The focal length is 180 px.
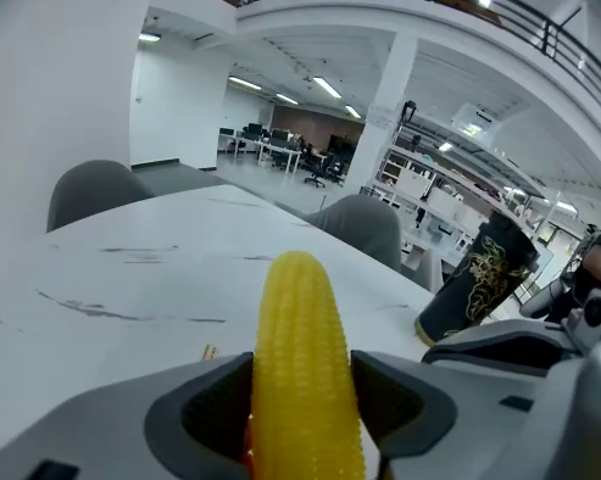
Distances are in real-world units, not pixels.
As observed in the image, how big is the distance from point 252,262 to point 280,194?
3514 mm

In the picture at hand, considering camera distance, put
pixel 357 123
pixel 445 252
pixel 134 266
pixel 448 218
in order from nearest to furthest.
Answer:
pixel 134 266 → pixel 448 218 → pixel 445 252 → pixel 357 123

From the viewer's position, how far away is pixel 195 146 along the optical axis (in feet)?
11.827

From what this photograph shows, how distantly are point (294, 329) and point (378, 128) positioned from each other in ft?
6.882

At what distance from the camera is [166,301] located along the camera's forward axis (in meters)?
0.175

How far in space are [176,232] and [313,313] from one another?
309 mm

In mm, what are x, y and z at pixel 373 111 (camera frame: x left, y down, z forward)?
(-710, -1291, 1598)

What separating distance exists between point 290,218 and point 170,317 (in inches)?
13.10

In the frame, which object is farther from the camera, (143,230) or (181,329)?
(143,230)

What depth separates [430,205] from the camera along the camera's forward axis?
69.48 inches

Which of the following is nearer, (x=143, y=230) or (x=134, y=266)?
(x=134, y=266)

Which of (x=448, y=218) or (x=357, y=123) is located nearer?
(x=448, y=218)

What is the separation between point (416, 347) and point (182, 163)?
14.973ft

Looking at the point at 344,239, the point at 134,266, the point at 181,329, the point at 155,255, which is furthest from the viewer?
the point at 344,239

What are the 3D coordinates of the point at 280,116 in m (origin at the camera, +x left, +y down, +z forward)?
(0.651, -4.199, 5.722)

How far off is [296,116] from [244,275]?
667.4cm

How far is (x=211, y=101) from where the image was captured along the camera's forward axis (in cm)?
337.5

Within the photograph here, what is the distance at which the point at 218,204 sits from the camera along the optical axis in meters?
0.418

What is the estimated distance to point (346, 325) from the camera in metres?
0.217

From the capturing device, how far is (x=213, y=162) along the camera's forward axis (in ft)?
13.772

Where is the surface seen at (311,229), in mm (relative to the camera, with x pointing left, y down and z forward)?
(-25, -24, 423)

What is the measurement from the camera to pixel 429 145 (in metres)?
4.719

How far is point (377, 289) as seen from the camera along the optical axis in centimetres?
30.0
